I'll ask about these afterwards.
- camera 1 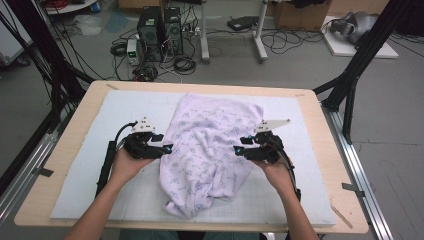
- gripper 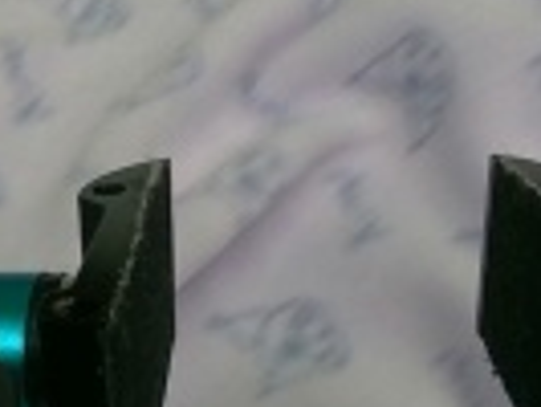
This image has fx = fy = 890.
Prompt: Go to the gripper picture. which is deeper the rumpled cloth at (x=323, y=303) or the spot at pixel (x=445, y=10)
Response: spot at pixel (x=445, y=10)

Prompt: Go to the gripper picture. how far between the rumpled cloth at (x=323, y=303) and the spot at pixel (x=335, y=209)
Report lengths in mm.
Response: 25

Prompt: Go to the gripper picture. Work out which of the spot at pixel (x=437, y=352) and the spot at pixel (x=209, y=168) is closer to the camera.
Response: spot at pixel (x=437, y=352)

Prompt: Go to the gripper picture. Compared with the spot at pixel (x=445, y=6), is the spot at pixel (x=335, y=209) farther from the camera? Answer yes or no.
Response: No.

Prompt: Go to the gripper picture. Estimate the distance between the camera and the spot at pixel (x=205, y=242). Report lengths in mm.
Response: 204

